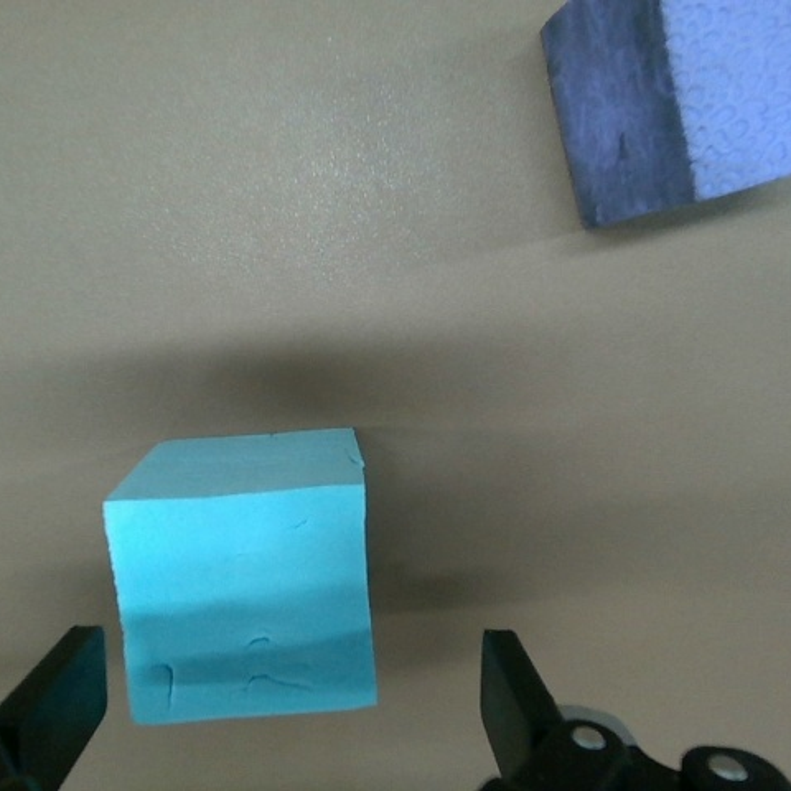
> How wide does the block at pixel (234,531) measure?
58 mm
